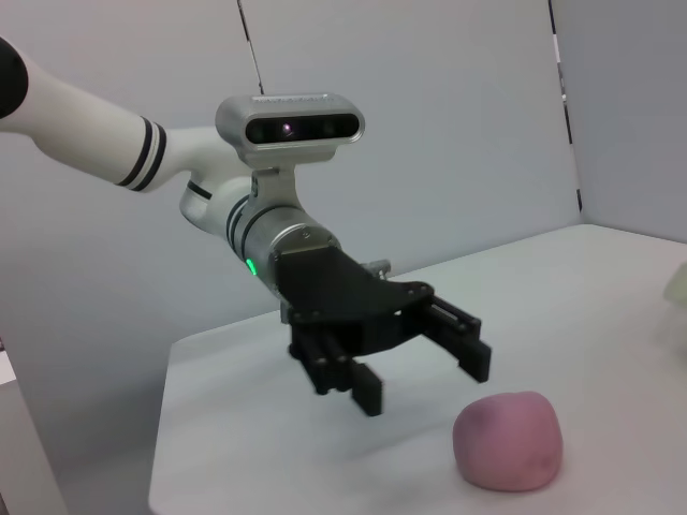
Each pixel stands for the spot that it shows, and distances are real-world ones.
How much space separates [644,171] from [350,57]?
39.3 cm

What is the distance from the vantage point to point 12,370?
83.8 centimetres

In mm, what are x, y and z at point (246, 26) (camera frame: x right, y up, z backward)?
(-129, 288, -808)

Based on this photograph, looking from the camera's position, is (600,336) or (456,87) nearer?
(600,336)

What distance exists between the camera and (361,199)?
89.0 centimetres

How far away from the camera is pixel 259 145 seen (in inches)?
16.22

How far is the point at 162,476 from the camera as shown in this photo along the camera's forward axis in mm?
499

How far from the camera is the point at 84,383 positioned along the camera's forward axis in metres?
0.859

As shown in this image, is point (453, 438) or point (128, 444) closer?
point (453, 438)

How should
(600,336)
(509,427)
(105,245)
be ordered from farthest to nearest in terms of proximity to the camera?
1. (105,245)
2. (600,336)
3. (509,427)

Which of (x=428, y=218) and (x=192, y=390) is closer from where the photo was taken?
(x=192, y=390)

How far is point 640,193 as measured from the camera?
0.817m

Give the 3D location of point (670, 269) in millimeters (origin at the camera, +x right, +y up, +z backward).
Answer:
(334, -11, -687)

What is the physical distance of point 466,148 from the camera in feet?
2.976

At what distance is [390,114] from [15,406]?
635 millimetres

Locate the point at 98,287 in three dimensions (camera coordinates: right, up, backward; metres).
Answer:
(-0.324, -0.036, -0.838)

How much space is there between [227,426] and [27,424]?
460mm

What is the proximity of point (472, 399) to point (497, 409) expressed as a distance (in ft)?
0.392

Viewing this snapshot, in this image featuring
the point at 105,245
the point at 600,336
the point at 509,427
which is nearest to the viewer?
the point at 509,427

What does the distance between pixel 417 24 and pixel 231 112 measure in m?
0.518

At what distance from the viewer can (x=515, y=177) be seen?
3.056 feet

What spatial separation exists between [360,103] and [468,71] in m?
0.157

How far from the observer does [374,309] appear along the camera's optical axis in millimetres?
362
